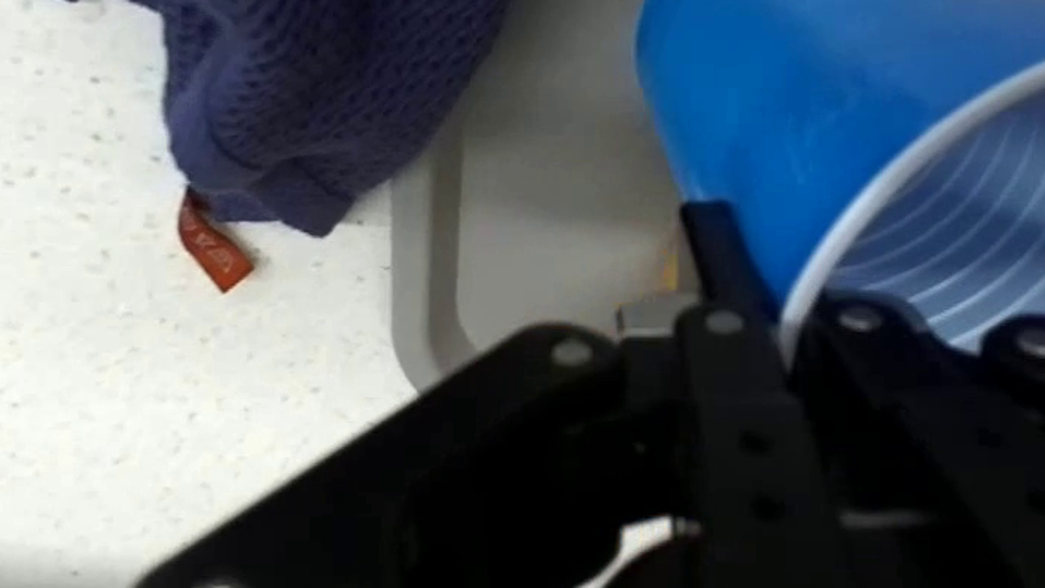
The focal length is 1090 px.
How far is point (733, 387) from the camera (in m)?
0.109
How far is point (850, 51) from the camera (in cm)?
15.4
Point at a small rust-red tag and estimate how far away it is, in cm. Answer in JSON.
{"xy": [216, 250], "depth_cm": 33.4}
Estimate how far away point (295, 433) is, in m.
0.392
